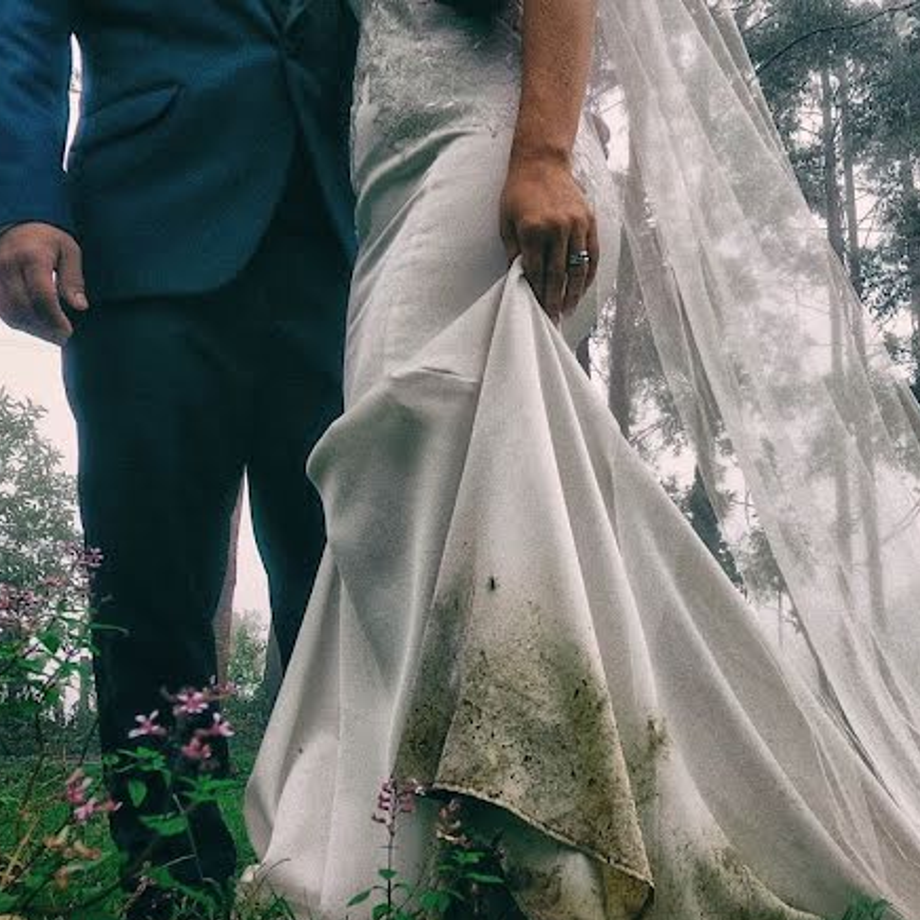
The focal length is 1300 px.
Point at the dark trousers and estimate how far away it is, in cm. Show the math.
Pixel: (184, 492)
Edge pixels: (127, 878), (298, 150)
Apparent size = √((298 − 127)² + (878 − 150)²) = 748 px
Real size ≈ 88.0 cm
Depth = focal length × real size ÷ apparent size = 1300 × 88.0 ÷ 748 = 152.9 cm
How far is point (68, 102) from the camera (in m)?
1.566
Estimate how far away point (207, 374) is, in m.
1.532
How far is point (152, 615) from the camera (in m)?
1.511
